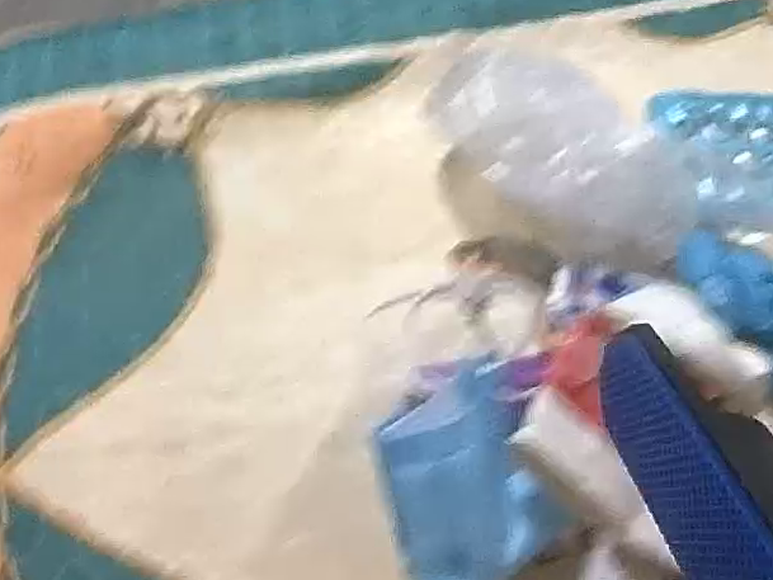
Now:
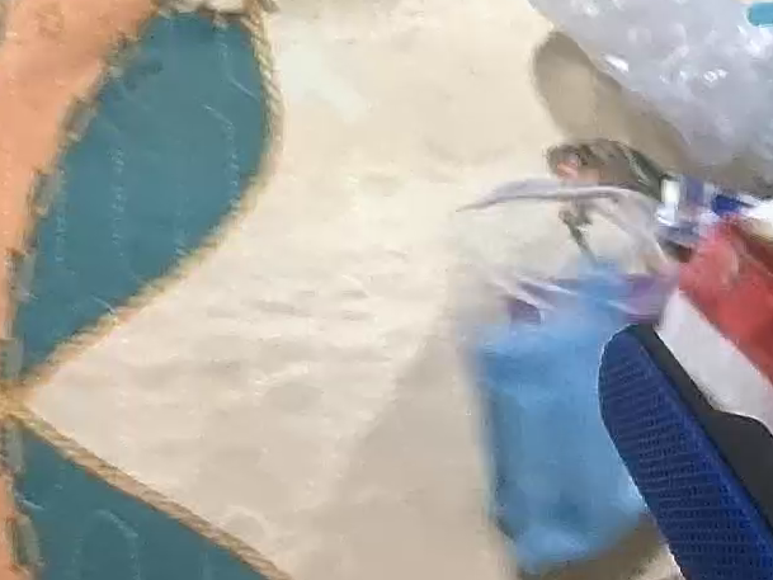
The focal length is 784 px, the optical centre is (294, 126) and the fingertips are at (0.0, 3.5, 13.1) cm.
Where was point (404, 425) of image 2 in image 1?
[321, 487]
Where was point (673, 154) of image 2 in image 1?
[562, 244]
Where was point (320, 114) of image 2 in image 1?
[253, 229]
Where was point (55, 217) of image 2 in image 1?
[32, 321]
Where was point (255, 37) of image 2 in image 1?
[198, 164]
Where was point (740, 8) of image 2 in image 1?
[624, 107]
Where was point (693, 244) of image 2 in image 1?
[572, 330]
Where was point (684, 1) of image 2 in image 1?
[561, 111]
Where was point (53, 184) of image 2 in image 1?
[31, 293]
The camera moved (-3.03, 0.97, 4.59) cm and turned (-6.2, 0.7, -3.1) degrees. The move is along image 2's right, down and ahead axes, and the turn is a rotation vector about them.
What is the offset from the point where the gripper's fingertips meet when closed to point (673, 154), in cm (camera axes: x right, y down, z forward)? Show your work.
In image 1: (562, 244)
Lens distortion: too large to triangulate
Depth by eye ≈ 25.1 cm
Right of the camera ≈ 13.2 cm
Down from the camera ≈ 1.0 cm
Offset = (right, down, depth) - fingertips = (13.2, 1.0, 25.1) - (0.0, 3.5, 13.1) = (13.2, -2.5, 12.0) cm
Is that point where the fingertips would close? no
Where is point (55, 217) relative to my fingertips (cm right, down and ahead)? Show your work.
In image 1: (32, 321)
Lens distortion: too large to triangulate
Depth by eye ≈ 23.9 cm
Right of the camera ≈ -7.6 cm
Down from the camera ≈ 2.9 cm
Offset = (right, down, depth) - fingertips = (-7.6, 2.9, 23.9) - (0.0, 3.5, 13.1) = (-7.6, -0.6, 10.8) cm
Is that point where the fingertips would close? no
